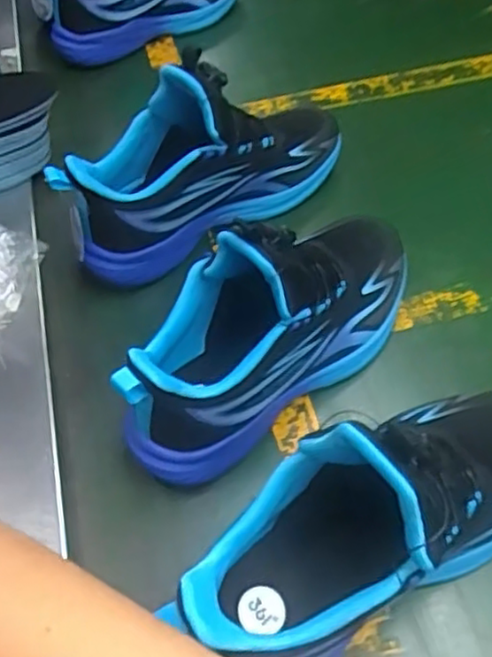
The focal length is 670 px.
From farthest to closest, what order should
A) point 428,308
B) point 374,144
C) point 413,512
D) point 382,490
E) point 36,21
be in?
point 36,21 → point 374,144 → point 428,308 → point 382,490 → point 413,512

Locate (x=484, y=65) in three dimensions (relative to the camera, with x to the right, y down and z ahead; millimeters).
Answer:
(281, -311, 795)

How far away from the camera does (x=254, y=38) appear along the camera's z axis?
2.732 ft

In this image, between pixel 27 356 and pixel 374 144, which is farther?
pixel 374 144

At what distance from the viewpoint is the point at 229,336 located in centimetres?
51.8

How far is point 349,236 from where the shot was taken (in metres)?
0.546

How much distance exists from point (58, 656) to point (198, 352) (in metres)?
0.282

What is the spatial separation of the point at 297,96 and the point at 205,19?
19.8 centimetres

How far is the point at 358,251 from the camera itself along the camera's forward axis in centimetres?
54.2

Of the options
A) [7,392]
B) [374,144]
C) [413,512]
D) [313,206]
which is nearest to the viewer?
[413,512]

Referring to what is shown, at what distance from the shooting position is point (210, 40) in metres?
0.837

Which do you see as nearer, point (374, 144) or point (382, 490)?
point (382, 490)

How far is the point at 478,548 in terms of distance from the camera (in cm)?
44.7

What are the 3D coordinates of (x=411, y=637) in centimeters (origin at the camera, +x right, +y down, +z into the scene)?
(10.0, 18.7, 44.5)

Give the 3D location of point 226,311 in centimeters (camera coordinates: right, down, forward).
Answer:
(-1.5, -1.4, 50.6)

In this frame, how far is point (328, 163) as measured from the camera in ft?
2.132

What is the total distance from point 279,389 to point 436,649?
0.181 m

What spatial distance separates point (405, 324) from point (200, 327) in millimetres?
185

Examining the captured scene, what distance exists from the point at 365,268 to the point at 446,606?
23.8 centimetres

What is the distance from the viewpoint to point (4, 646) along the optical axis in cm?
24.9

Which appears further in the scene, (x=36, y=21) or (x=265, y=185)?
(x=36, y=21)

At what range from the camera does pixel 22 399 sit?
20.19 inches

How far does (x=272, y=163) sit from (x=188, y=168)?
10.2 cm
